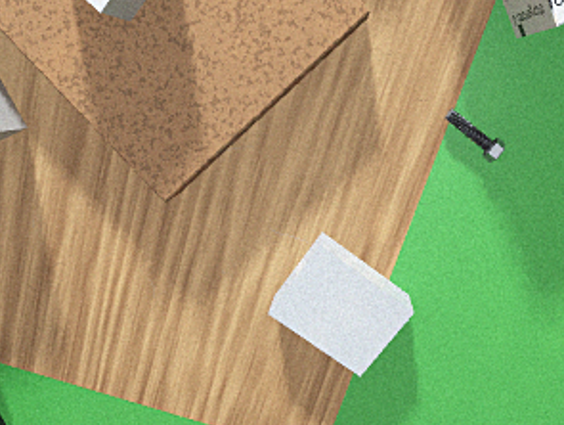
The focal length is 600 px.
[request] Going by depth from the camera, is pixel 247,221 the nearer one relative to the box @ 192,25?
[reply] No.
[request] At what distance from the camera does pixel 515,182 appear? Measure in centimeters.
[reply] 27.8
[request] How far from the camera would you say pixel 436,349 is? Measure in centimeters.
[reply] 29.8
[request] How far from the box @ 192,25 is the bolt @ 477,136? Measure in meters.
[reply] 0.129
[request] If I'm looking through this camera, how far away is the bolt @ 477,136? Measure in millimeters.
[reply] 269
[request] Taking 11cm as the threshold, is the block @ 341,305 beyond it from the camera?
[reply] Yes.
